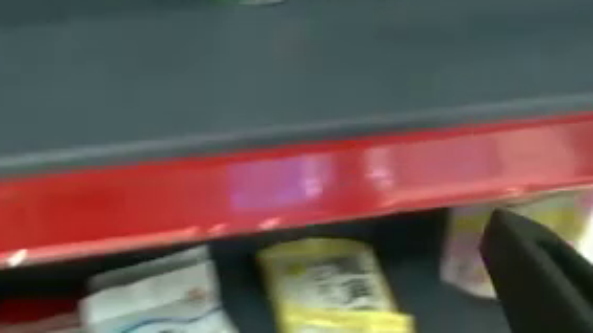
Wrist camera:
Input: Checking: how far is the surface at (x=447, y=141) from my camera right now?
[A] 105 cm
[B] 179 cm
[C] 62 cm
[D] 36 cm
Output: D
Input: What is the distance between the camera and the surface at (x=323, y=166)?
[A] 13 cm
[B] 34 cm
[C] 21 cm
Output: B
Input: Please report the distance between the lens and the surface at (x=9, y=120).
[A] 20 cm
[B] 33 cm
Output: B
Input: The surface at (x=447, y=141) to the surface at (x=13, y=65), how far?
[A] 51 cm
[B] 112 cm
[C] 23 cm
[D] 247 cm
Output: C
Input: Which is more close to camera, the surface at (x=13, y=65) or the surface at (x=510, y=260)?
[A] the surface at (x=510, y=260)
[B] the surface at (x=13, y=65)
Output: A
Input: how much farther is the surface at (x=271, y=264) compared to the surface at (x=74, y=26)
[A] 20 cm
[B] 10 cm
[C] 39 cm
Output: C
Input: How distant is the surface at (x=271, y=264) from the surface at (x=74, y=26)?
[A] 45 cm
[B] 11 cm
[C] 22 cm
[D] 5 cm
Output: A
